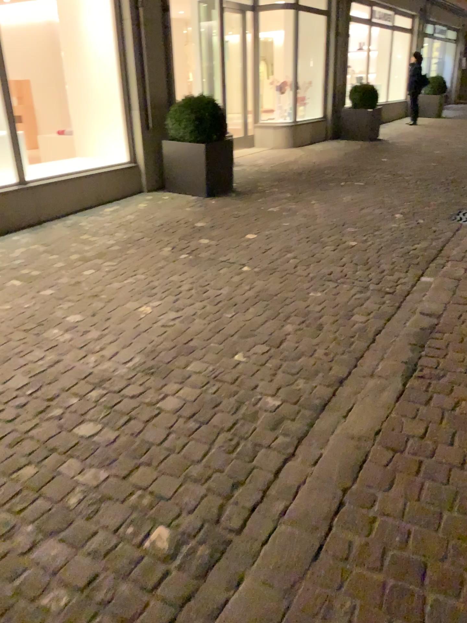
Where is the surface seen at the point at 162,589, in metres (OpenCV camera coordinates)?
(-0.20, 0.81, 1.47)

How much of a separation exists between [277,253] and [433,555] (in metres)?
2.86

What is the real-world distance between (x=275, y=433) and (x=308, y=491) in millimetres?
338

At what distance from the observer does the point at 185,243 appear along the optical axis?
440 cm

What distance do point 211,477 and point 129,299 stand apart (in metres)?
1.70

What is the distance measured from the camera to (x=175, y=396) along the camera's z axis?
234 centimetres

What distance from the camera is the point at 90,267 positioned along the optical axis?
3881 millimetres

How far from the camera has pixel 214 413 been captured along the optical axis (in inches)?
87.4

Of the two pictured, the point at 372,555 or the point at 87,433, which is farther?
the point at 87,433

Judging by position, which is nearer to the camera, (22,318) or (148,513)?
(148,513)

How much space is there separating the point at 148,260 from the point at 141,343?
135 centimetres

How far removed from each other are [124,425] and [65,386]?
44cm

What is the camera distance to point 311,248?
4.23 m

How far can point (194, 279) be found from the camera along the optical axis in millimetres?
3633

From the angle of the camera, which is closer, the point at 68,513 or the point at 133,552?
the point at 133,552

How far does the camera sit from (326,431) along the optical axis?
2115mm

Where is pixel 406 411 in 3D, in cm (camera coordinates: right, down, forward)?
(74, 45, 220)

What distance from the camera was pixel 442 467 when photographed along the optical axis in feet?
6.10

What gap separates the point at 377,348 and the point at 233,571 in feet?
5.01

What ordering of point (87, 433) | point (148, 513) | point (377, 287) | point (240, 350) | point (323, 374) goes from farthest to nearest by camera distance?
1. point (377, 287)
2. point (240, 350)
3. point (323, 374)
4. point (87, 433)
5. point (148, 513)

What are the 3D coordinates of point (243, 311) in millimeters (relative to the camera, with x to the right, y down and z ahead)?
(65, 42, 3152)

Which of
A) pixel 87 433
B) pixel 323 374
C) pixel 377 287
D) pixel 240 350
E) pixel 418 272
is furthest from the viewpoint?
pixel 418 272

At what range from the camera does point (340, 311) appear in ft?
10.3
